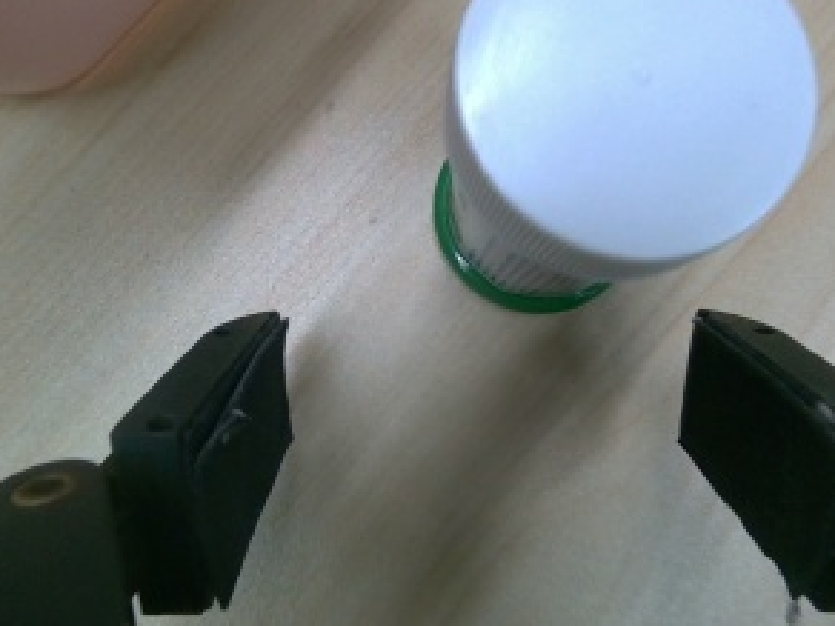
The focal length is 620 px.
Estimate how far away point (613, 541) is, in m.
0.116
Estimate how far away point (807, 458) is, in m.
0.069
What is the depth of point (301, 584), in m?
0.113
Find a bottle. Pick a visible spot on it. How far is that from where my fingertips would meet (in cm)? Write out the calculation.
Where the fingertips would meet: pixel (479, 353), depth ≈ 11.4 cm
Bottle: pixel (621, 127), depth ≈ 6.5 cm
Ahead = object depth − fingertip depth = 6.5 − 11.4 = -4.9 cm
Right of the fingertips ≈ 1.1 cm
Down from the fingertips ≈ -2.7 cm
Distance = √(ahead² + right² + down²) = √((-4.9)² + 1.1² + (-2.7)²) = 5.7 cm
